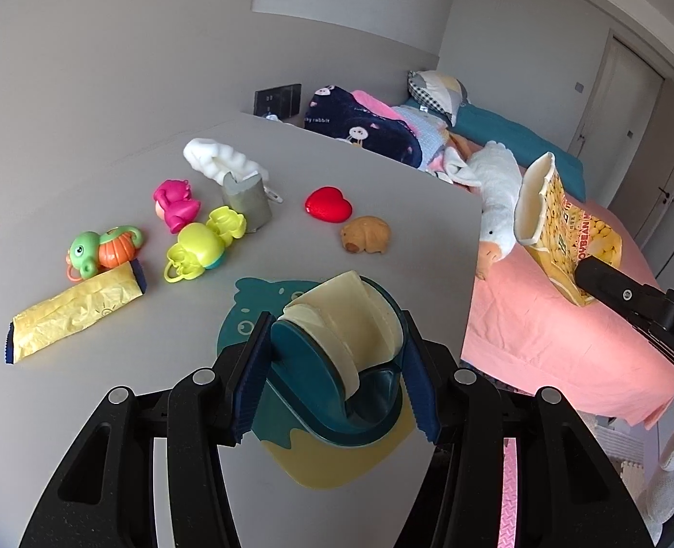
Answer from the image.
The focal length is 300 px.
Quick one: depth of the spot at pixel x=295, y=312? It's 101 millimetres away.
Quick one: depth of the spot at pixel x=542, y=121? It's 2111 millimetres away.
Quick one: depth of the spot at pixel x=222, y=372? It's 82 millimetres away.
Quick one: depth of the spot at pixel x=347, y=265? It's 269 millimetres away.
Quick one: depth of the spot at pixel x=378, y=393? It's 104 millimetres away.
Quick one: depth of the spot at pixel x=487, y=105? It's 2273 millimetres away.
